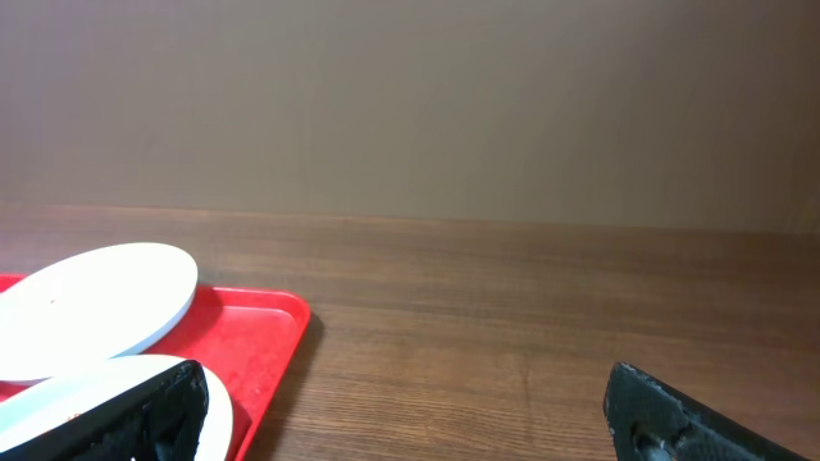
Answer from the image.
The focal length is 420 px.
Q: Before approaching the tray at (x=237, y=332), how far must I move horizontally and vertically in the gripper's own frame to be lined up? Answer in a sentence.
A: The sideways and vertical offset from the gripper's axis to the tray at (x=237, y=332) is 6.3 in left and 7.0 in down.
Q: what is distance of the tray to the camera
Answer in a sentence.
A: The estimated depth of the tray from the camera is 15.2 in.
